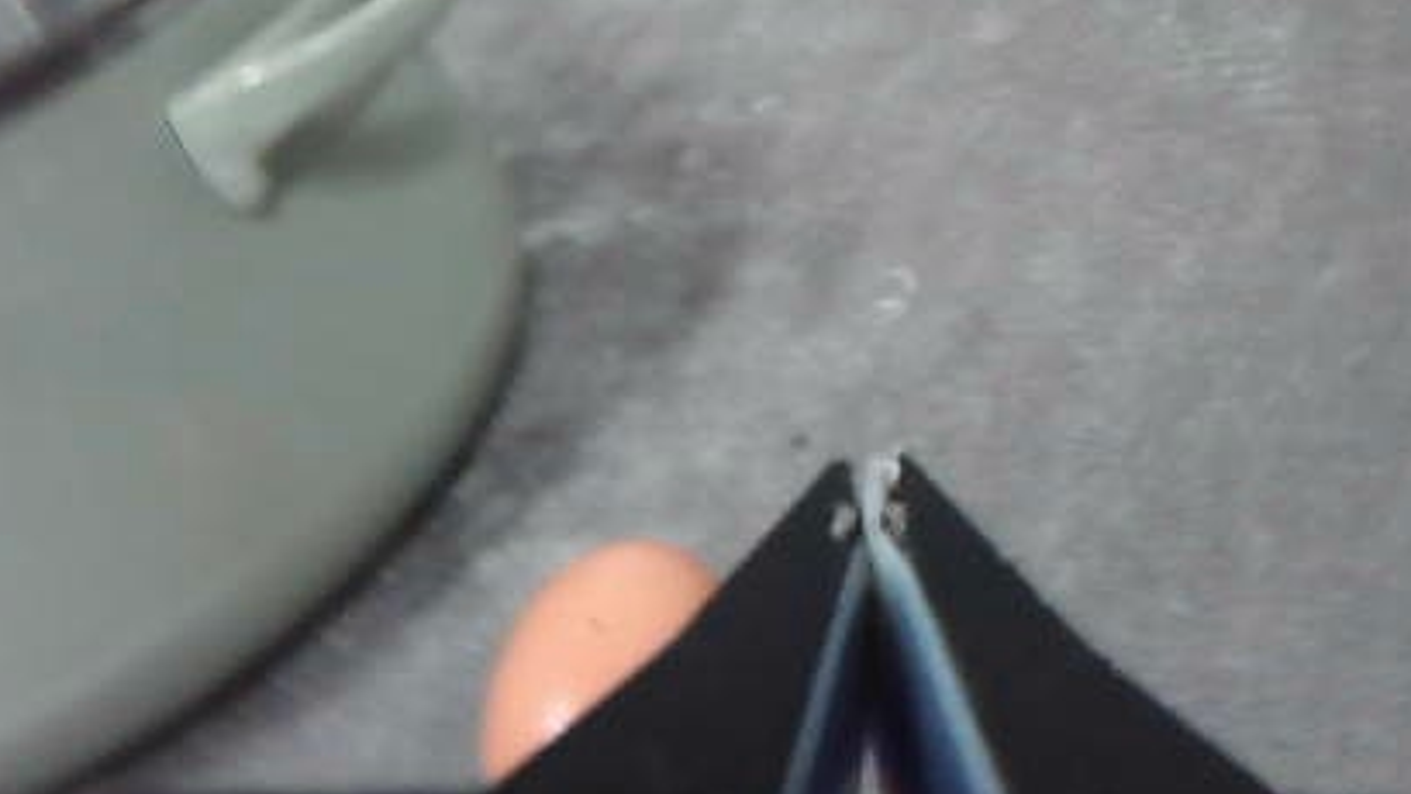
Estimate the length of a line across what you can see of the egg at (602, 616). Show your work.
Actual size ~ 4.4 cm
Endpoints: (479, 719), (684, 550)
Size in pixels = sqrt((684 - 479)**2 + (719 - 550)**2) = 266 px
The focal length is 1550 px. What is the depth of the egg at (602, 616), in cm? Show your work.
Depth = focal length * actual size / size in pixels = 1550 * 4.4 / 266 = 25.6 cm
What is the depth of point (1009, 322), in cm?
36.2
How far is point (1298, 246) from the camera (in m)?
0.353
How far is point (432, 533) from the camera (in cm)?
35.9
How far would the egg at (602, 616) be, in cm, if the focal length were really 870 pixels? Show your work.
Depth = focal length * actual size / size in pixels = 870 * 4.4 / 266 = 14.4 cm
